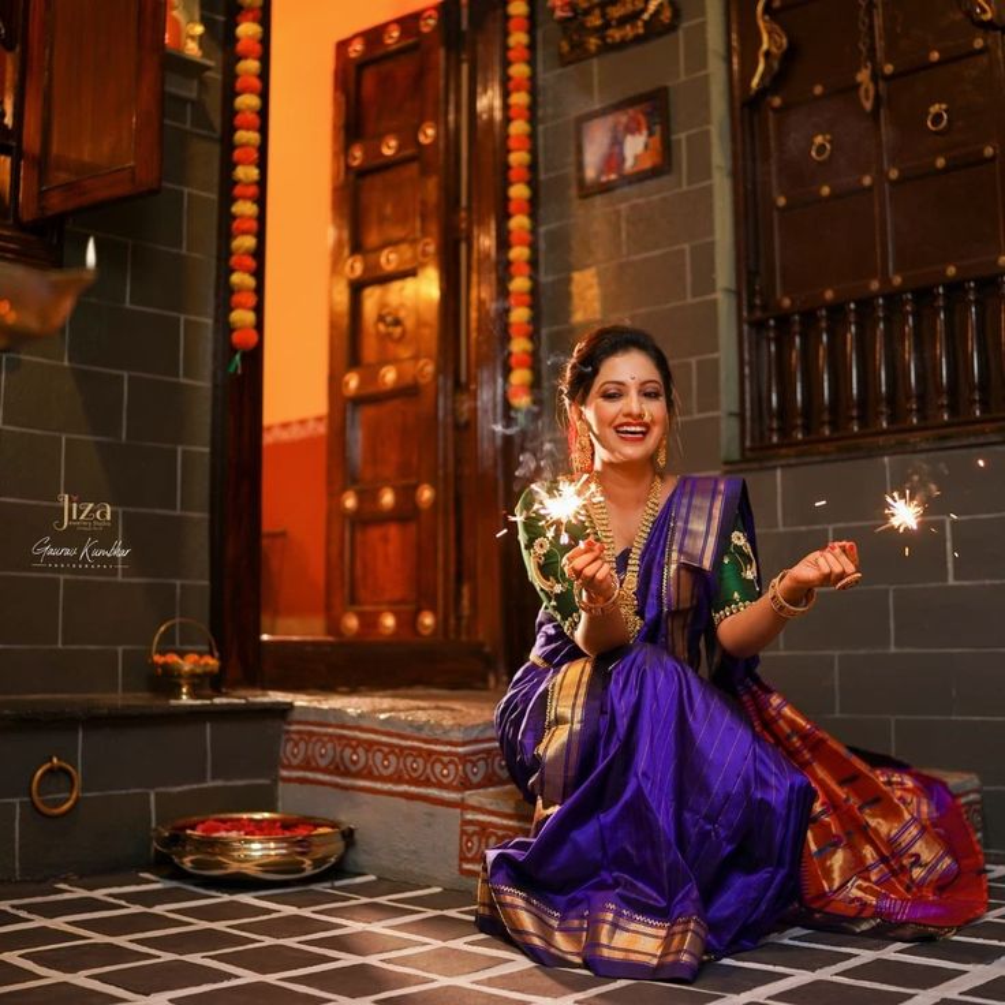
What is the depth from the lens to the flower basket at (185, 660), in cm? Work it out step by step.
Edge pixels: (185, 617), (185, 701)
Actual size across the line of sight: about 25.3 cm
Apparent size = 701 - 617 = 84 px
Focal length: about 1240 px
Depth = focal length * actual size / apparent size = 1240 * 25.3 / 84 = 373.5 cm
